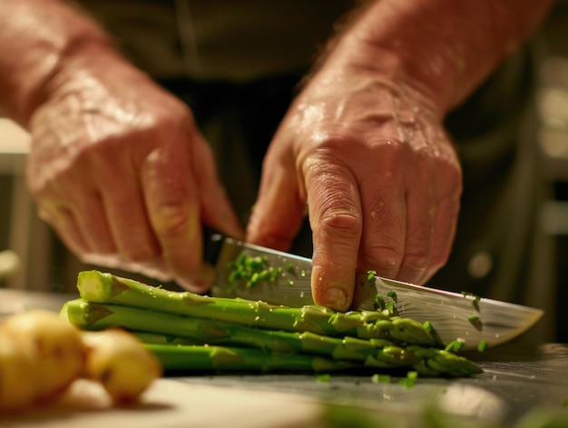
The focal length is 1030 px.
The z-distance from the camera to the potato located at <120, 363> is 40.9 cm.
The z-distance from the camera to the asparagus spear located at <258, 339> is 49.1 cm.
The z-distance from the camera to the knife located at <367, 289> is 52.5 cm.
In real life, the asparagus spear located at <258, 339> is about 20.2 cm long.
